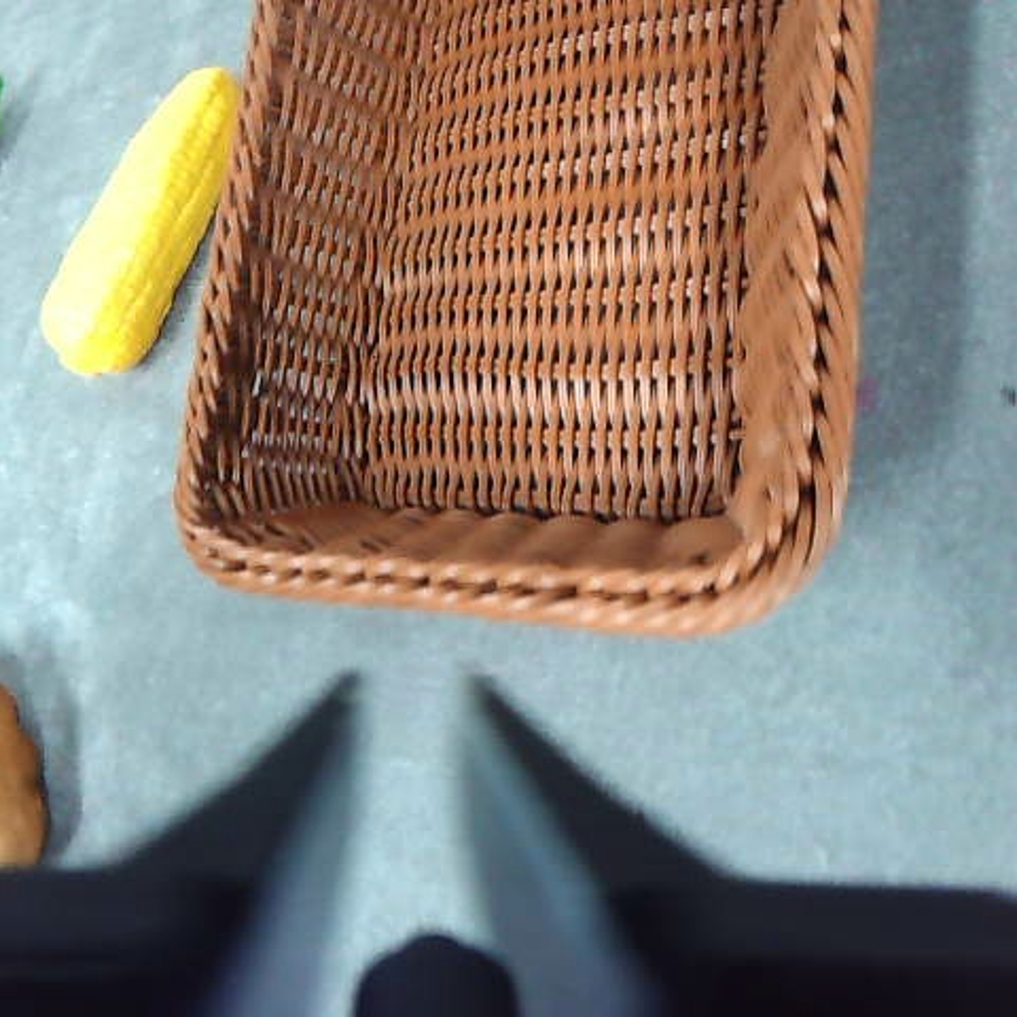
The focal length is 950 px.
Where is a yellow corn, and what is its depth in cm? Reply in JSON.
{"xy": [106, 301], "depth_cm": 37.5}
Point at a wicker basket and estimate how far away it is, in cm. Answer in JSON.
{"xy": [530, 323], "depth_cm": 30.7}
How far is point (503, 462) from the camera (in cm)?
30.2
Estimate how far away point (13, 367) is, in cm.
44.6
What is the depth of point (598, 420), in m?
0.289
